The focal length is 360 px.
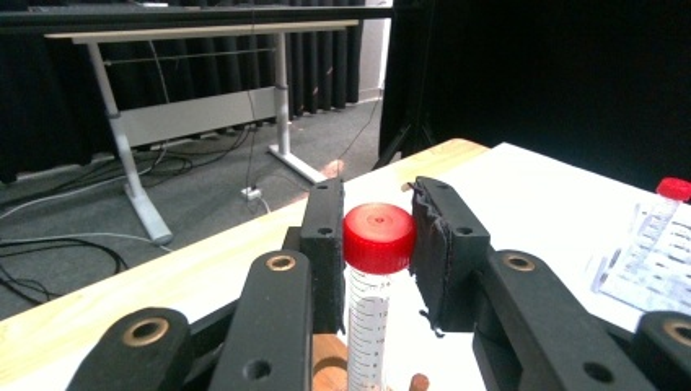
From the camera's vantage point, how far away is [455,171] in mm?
566

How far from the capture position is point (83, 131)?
1.741 meters

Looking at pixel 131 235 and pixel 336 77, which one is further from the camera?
pixel 336 77

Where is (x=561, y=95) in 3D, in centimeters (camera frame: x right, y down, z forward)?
(65.0, -30.4, 105.7)

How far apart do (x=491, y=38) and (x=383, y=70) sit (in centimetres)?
173.3

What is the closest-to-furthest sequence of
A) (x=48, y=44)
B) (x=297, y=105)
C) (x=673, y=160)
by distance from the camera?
(x=673, y=160), (x=48, y=44), (x=297, y=105)

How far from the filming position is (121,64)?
1.542 metres

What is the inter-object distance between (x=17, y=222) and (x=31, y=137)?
439mm

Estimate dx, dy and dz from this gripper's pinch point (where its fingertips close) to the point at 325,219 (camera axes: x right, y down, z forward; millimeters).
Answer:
(-14, -2, -31)

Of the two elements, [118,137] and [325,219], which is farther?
[118,137]

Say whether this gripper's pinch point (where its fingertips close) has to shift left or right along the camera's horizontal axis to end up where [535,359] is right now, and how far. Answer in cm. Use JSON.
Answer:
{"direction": "right", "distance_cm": 1.8}

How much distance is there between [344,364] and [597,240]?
0.395m

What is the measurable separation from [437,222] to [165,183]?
1.853 meters

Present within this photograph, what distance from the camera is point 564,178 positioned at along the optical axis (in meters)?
0.564

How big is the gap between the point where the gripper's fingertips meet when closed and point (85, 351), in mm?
295

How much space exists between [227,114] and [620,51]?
1488mm

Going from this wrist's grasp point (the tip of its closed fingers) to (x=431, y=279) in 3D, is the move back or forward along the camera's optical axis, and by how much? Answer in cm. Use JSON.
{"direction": "back", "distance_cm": 3.0}

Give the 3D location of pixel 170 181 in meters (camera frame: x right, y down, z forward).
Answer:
(-0.852, -0.071, 1.716)

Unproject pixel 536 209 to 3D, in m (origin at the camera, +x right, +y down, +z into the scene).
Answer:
(0.262, 0.018, 0.483)

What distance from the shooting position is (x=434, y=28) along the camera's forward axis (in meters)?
1.358

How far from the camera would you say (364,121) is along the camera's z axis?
2.517 meters

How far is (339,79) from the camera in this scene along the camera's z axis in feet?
8.334

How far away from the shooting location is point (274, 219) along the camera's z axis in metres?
0.471

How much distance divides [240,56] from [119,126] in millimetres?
820

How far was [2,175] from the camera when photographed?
1577mm

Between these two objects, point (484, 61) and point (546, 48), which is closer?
point (546, 48)

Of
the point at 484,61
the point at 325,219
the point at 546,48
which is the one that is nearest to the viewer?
the point at 325,219
